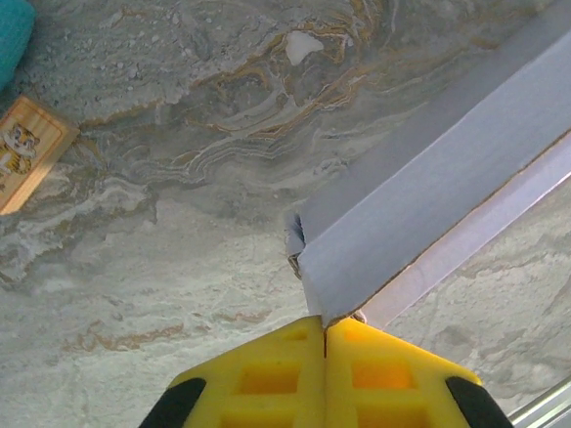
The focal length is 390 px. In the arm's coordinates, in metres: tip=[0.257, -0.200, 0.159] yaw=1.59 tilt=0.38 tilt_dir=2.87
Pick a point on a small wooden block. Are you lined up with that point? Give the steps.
Small wooden block: pixel (35, 137)
Spot straight below the gripper: (296, 230)
Gap right in the image ≈ -0.138 m
Gap up in the image ≈ 0.057 m
Image right, in the arm's axes = (cos(yaw), sin(yaw)) = (cos(1.59), sin(1.59)) = (-0.019, 1.000)
Image up, in the arm's axes = (-sin(yaw), cos(yaw)) = (-1.000, -0.019)
Move = gap right × image right + gap up × image up = -0.138 × (-0.019, 1.000) + 0.057 × (-1.000, -0.019) = (-0.054, -0.139) m
New position = tip + move = (0.257, -0.200) + (-0.054, -0.139) = (0.203, -0.339) m
Length of the move = √((-0.054)² + (-0.139)²) = 0.149 m
Lined up (within 0.02 m)? 0.149 ≥ 0.02, so no
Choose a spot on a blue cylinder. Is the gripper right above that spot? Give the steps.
Blue cylinder: pixel (16, 10)
Spot straight below the gripper: (296, 230)
Gap right in the image ≈ -0.135 m
Gap up in the image ≈ 0.116 m
Image right, in the arm's axes = (cos(yaw), sin(yaw)) = (cos(1.59), sin(1.59)) = (-0.019, 1.000)
Image up, in the arm's axes = (-sin(yaw), cos(yaw)) = (-1.000, -0.019)
Move = gap right × image right + gap up × image up = -0.135 × (-0.019, 1.000) + 0.116 × (-1.000, -0.019) = (-0.113, -0.137) m
New position = tip + move = (0.257, -0.200) + (-0.113, -0.137) = (0.144, -0.337) m
Length of the move = √((-0.113)² + (-0.137)²) = 0.178 m
Lined up (within 0.02 m)? 0.178 ≥ 0.02, so no
